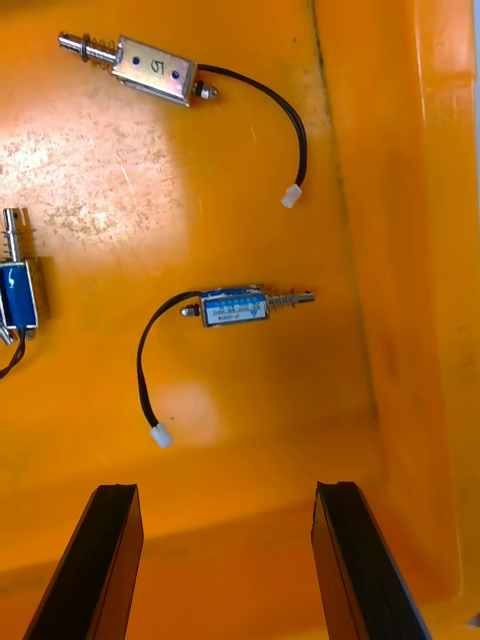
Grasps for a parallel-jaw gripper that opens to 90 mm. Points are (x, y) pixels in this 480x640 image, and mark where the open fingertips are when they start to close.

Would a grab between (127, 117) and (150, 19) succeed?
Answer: Yes

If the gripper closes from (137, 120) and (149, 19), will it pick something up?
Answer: Yes

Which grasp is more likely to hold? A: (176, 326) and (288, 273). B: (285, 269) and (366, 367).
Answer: A

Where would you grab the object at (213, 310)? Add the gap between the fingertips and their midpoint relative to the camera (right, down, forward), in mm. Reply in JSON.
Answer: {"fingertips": [[215, 263], [221, 338]], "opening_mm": 37, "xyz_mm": [-6, -4, 186]}

